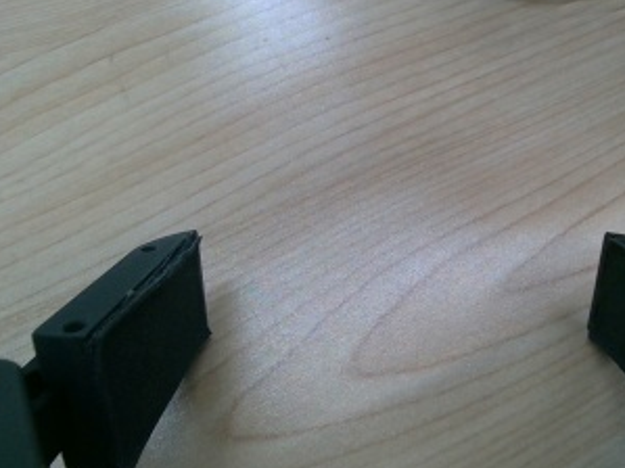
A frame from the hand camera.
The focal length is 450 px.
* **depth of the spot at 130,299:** 70 mm.
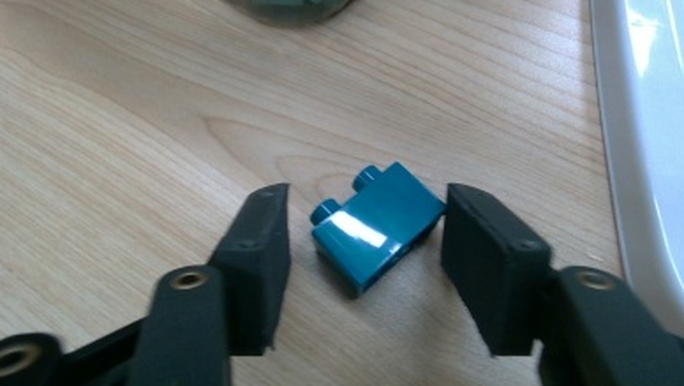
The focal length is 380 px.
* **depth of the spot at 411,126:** 131 mm.
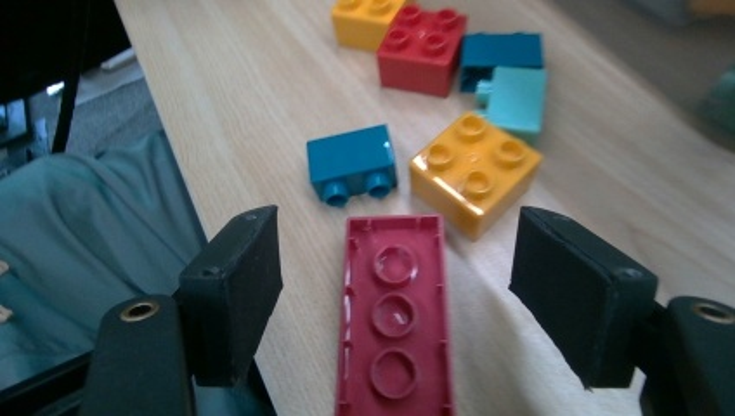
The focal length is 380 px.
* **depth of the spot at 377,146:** 138 mm.
